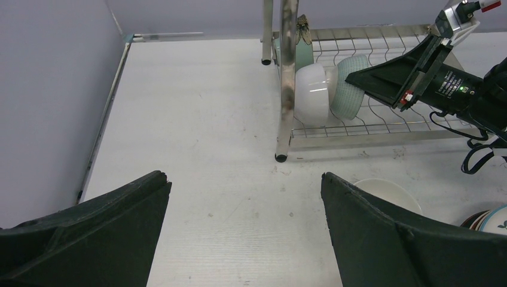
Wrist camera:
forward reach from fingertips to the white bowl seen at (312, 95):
9.5 inches
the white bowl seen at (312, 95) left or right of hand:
Right
